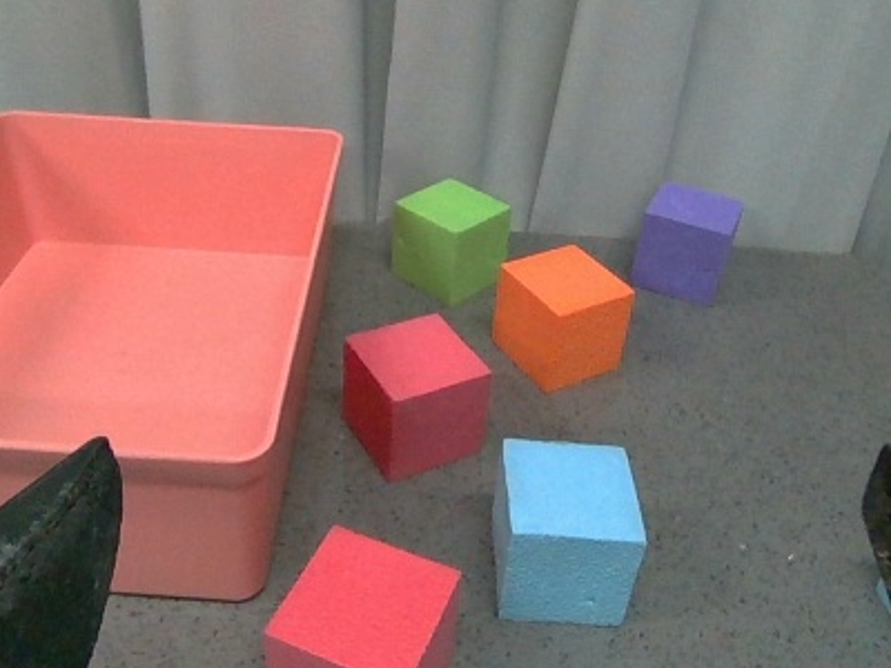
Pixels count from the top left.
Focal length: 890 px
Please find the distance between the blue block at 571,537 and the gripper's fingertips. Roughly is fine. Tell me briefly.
Estimated at 30 cm.
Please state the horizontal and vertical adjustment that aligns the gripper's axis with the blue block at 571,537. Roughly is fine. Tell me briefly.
It's 6 cm right and 21 cm down.
